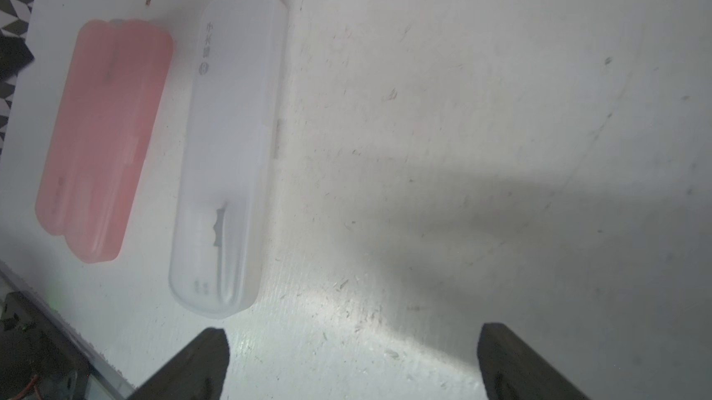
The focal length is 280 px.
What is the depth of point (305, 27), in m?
0.189
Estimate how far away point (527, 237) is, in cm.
12.4
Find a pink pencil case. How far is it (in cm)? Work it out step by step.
Pixel: (122, 50)
Edges: (71, 250), (131, 20)
Size in pixels = sqrt((131 - 71)^2 + (250 - 20)^2) = 238 px
Real size: about 21.2 cm
Depth = focal length * real size / size in pixels = 280 * 21.2 / 238 = 24.9 cm
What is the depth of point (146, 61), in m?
0.245
